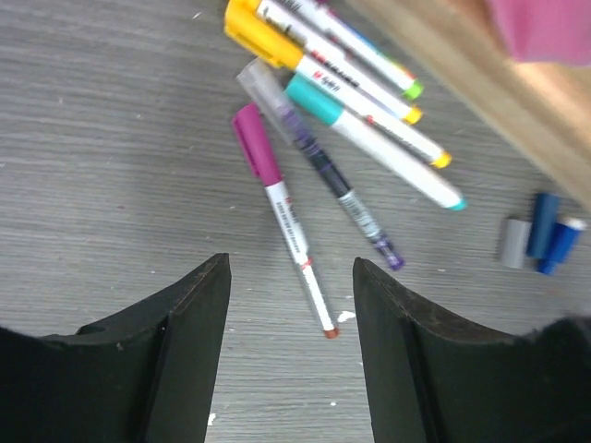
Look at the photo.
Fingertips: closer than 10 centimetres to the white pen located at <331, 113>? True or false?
true

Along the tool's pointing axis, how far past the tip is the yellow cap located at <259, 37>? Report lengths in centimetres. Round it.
10 centimetres ahead.

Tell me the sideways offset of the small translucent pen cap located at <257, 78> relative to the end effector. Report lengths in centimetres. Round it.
It's 2 centimetres to the left.

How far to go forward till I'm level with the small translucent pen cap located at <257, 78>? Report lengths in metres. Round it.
That'd be 0.09 metres.

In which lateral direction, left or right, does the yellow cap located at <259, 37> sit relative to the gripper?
The yellow cap located at <259, 37>? left.

